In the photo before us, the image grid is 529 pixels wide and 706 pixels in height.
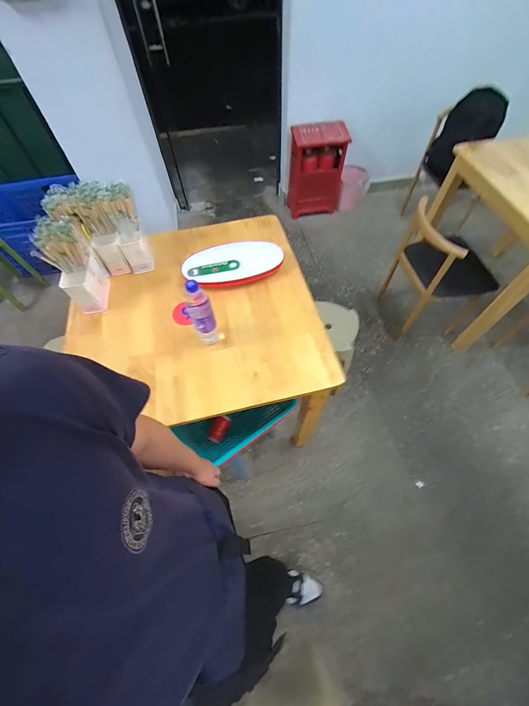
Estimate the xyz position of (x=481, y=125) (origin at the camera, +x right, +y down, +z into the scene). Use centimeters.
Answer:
(124.9, -130.8, 167.3)

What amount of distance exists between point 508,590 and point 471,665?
0.968 ft

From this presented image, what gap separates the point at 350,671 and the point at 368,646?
9.7cm

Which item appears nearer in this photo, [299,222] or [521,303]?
[521,303]

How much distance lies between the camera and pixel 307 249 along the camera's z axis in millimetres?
2101

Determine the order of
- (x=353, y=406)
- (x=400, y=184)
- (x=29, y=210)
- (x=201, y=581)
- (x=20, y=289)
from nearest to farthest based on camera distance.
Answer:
(x=201, y=581) < (x=353, y=406) < (x=29, y=210) < (x=20, y=289) < (x=400, y=184)

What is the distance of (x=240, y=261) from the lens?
0.998 metres

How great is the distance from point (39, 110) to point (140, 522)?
2.418m

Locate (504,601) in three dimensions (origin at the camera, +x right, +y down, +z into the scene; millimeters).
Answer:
(908, 940, 1098)

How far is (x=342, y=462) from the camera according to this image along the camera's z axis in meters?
1.372

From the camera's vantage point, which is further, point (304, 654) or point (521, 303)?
point (521, 303)

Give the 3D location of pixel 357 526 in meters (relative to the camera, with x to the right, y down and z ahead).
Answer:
(0.402, 0.746, 1.251)

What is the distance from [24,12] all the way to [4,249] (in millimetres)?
1145

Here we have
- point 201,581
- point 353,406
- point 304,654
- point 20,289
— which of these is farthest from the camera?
point 20,289

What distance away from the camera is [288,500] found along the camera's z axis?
4.280 ft

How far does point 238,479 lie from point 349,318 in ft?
2.906

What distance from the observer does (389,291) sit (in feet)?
6.006

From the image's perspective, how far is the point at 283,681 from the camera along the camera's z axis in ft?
3.366

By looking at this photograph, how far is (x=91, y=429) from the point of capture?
22.0 centimetres

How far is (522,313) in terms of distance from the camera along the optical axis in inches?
59.36

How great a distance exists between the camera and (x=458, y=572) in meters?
1.146

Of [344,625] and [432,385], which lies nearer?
[344,625]

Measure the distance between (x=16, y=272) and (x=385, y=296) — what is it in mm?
2448
